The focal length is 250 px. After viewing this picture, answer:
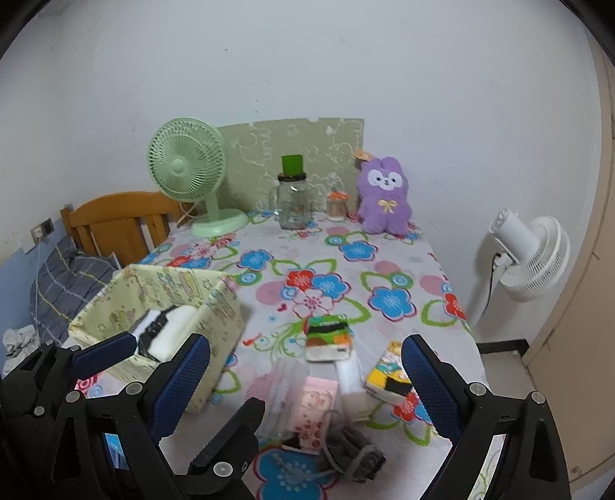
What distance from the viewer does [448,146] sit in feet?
1.93

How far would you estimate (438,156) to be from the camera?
610 millimetres

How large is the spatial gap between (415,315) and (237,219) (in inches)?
20.60

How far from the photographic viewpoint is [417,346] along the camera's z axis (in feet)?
0.31

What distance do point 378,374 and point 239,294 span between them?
268 mm

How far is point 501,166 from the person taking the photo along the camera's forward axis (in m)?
0.57

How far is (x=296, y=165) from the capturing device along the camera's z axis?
56.8 centimetres

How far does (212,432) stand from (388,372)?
206 millimetres

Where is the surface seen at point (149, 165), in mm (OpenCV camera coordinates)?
(-396, -222, 504)

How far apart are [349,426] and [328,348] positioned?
0.10 m

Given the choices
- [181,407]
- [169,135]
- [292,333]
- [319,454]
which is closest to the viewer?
[181,407]

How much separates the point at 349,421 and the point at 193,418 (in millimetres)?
174

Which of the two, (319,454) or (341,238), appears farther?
(341,238)

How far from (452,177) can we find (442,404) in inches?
29.12

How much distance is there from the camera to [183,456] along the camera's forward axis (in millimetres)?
164

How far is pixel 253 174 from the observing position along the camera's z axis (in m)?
0.72

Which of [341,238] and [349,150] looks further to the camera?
[349,150]

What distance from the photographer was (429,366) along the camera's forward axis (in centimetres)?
8.0

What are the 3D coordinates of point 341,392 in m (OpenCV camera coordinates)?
(0.037, 0.154, 0.234)

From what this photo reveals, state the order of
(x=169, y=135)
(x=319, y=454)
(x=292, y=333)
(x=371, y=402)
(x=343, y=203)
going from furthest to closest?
(x=343, y=203) → (x=169, y=135) → (x=292, y=333) → (x=371, y=402) → (x=319, y=454)

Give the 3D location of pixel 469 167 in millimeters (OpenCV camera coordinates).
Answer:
(493, -259, 603)

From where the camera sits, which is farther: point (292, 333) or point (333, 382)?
point (292, 333)

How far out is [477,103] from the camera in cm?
50.2
